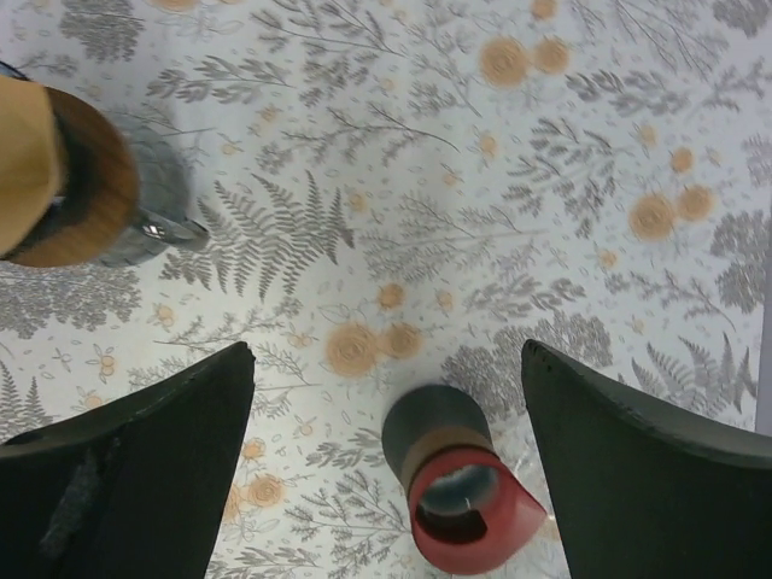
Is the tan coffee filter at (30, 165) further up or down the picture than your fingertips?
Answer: up
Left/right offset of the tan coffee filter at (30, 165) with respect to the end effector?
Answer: 14.4cm to the left
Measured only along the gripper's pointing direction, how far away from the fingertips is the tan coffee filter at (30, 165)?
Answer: about 8.1cm
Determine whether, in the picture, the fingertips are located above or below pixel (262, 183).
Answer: below
